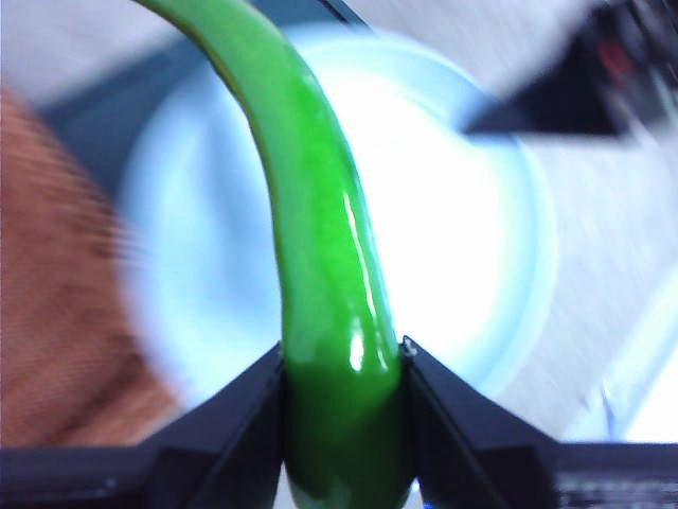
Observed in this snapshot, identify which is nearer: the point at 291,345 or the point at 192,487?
the point at 192,487

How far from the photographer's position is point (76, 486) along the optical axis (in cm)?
5.7

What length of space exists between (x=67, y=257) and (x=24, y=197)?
46 mm

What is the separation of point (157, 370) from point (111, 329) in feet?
0.14

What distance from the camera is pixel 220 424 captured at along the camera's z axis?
86mm

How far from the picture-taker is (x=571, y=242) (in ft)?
1.34

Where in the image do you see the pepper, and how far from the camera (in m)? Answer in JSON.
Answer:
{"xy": [319, 265], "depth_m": 0.107}

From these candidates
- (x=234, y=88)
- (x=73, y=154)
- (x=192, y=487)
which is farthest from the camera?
(x=73, y=154)

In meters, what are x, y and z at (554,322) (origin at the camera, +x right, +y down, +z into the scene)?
(0.163, 0.053, 0.381)

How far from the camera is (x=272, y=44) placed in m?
0.13

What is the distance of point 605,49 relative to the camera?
230 mm

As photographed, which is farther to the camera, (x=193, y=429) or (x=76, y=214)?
(x=76, y=214)

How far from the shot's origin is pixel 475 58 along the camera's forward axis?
17.86 inches

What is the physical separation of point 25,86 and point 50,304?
171 mm

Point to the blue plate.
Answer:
[457,265]

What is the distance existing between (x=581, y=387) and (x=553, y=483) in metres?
0.34

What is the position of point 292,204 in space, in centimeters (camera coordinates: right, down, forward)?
(-1.3, -1.2, 11.3)

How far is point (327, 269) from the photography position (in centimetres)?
10.7

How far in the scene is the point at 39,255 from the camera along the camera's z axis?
305mm
